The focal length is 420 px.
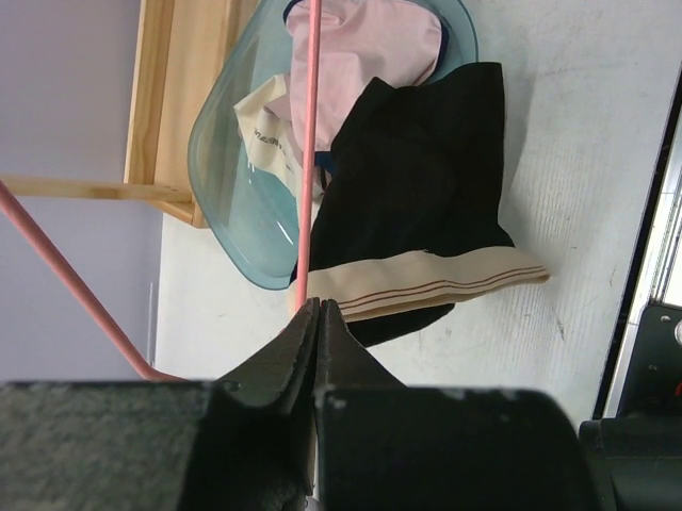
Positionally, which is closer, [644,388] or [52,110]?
[644,388]

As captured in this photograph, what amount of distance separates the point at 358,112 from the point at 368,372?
1.089 feet

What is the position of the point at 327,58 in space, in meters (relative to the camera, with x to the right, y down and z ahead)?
(-0.011, -0.202, 0.415)

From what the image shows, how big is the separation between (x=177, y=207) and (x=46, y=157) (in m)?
0.215

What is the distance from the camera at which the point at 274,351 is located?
96 millimetres

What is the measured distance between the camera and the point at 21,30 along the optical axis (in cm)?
57.8

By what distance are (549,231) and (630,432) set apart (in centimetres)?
17.8

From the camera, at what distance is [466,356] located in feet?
1.374

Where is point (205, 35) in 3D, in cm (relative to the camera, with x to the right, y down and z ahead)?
(-20.4, -34.3, 63.4)

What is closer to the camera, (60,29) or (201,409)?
(201,409)

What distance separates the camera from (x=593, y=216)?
343mm

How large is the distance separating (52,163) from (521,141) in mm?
667

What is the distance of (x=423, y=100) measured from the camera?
351mm

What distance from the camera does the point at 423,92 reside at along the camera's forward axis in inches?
13.88

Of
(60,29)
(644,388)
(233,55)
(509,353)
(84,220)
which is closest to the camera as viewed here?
(644,388)

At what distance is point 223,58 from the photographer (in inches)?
21.47

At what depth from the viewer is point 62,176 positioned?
2.160 feet

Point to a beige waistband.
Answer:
(427,285)
